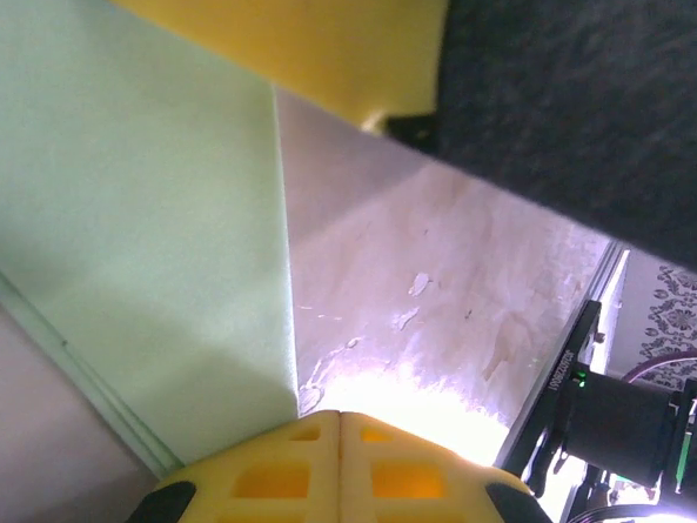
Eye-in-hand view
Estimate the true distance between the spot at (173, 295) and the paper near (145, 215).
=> 1.2 cm
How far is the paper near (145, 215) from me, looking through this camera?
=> 5.9 cm
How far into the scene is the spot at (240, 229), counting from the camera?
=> 7.2 cm
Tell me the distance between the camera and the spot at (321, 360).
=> 9.7 cm
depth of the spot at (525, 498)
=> 6.1 cm
